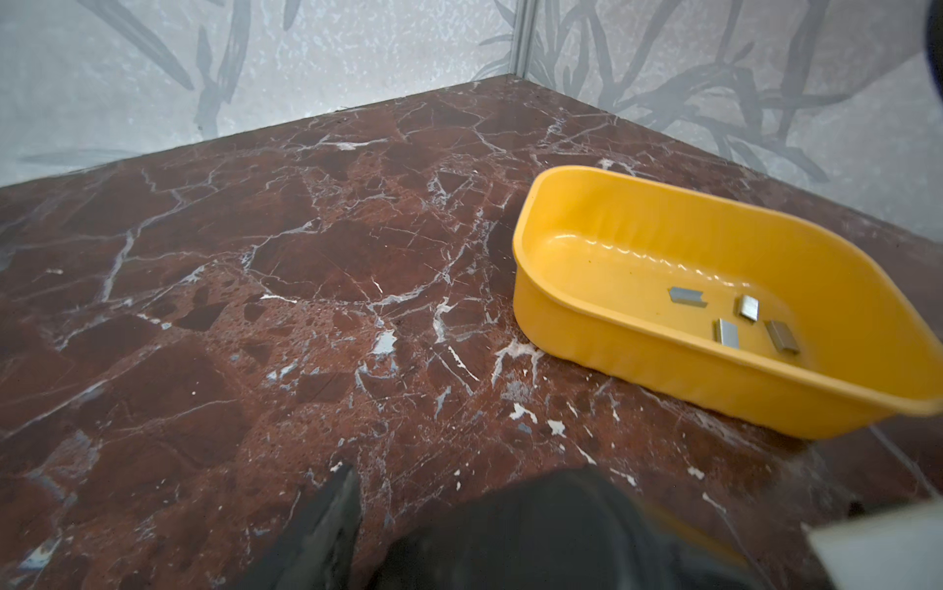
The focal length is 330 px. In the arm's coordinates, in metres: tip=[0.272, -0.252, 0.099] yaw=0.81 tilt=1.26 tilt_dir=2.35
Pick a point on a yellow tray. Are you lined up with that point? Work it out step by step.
Yellow tray: pixel (617, 238)
Where the gripper would land, going straight down: (451, 554)
Error right in the picture ≈ 0.148 m
Error up in the picture ≈ 0.221 m
Picture right, in the arm's axes = (cos(yaw), sin(yaw)) = (cos(0.81), sin(0.81)) = (0.689, 0.724)
Picture up, in the arm's axes = (-sin(yaw), cos(yaw)) = (-0.724, 0.689)
Move = error right * picture right + error up * picture up = 0.148 * (0.689, 0.724) + 0.221 * (-0.724, 0.689) = (-0.058, 0.259) m
New position = tip + move = (0.272, -0.252) + (-0.058, 0.259) = (0.214, 0.007) m
Distance to move = sqrt((-0.058)^2 + 0.259^2) = 0.265 m
Lined up (within 0.02 m)? 0.265 >= 0.02, so no
